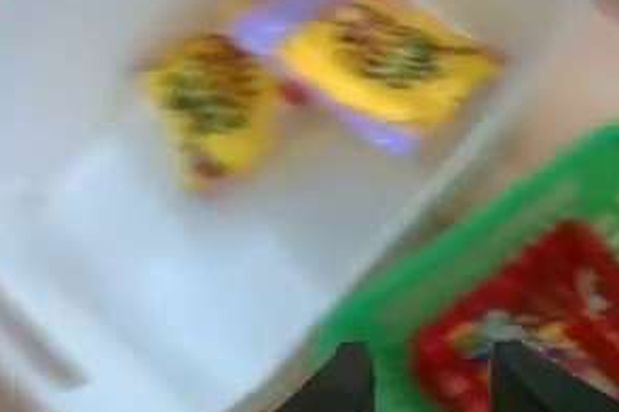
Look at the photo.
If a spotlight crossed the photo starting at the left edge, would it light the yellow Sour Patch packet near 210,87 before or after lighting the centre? before
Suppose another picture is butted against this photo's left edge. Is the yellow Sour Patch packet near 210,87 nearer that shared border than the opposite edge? yes
